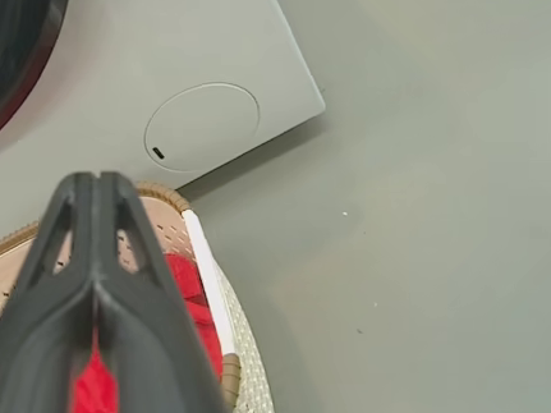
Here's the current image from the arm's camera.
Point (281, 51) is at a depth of 55.5 centimeters.
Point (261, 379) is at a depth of 46.7 centimeters.
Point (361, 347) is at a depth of 52.6 centimeters.
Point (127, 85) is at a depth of 51.4 centimeters.
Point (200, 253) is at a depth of 42.3 centimeters.
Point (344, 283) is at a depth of 55.9 centimeters.
